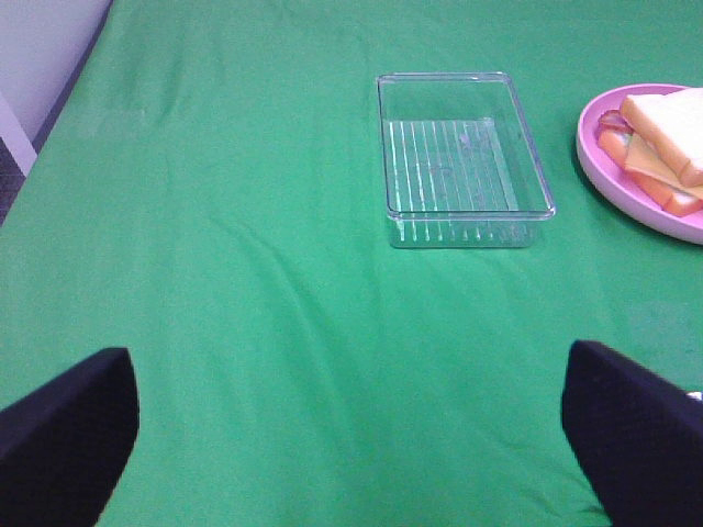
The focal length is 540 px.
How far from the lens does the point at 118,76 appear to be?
0.617 m

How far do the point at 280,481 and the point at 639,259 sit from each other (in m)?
0.337

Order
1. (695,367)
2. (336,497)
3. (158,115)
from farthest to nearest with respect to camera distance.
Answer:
(158,115)
(695,367)
(336,497)

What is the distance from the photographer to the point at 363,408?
0.371 metres

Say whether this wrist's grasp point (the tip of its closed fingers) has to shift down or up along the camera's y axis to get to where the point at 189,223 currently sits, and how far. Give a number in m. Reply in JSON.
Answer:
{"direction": "up", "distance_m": 0.046}

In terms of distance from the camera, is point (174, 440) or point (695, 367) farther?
point (695, 367)

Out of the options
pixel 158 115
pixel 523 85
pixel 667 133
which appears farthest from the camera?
pixel 523 85

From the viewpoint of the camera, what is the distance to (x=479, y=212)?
43.8 cm

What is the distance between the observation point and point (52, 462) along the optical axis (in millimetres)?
89

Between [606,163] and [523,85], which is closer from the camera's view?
[606,163]

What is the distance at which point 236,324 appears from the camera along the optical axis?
411 millimetres

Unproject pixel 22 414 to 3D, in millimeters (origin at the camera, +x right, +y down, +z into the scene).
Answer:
(-52, 28, 88)

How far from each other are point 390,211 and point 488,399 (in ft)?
0.524

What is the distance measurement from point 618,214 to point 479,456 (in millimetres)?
266

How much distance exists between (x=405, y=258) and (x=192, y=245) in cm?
18.1

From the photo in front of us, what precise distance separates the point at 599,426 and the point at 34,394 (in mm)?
104

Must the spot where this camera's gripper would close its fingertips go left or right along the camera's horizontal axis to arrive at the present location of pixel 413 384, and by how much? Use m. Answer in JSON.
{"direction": "right", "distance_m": 0.045}

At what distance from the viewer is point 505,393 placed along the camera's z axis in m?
0.380

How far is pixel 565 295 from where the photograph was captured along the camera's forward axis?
43.3cm

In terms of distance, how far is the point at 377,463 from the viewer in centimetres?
34.7

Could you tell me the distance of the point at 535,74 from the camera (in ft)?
2.073

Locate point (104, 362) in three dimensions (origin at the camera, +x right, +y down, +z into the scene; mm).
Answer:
(-48, 24, 106)

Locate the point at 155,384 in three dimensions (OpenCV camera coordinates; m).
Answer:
(-0.135, 0.101, 0.380)

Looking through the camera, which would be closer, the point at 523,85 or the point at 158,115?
the point at 158,115

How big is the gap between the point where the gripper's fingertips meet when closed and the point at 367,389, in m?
0.269

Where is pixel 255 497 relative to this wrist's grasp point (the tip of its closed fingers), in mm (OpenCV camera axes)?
(-57, 126, 213)

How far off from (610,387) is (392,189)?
0.412 metres
